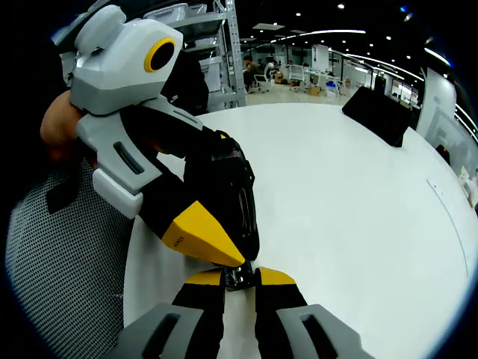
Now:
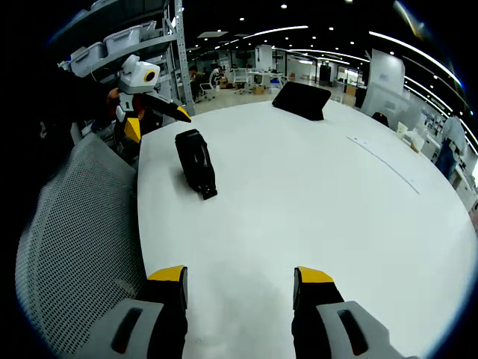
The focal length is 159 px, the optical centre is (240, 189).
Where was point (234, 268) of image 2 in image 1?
out of view
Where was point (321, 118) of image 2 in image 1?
[400, 144]
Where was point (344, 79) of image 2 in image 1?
[398, 95]
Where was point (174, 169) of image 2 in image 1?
hidden
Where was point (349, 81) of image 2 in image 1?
[402, 98]
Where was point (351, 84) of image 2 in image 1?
[404, 101]
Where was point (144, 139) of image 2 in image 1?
hidden
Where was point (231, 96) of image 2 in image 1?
[286, 92]
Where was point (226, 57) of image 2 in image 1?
[282, 52]
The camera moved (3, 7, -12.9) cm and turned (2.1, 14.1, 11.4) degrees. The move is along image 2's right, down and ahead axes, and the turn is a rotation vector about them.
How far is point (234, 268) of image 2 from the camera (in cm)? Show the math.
Match in image 1: out of view, so can't triangulate
Depth by eye ≈ 16.1 cm
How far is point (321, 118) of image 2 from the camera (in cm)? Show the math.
Match in image 1: (400, 144)
Lens distortion: too large to triangulate
Depth by eye ≈ 45.1 cm
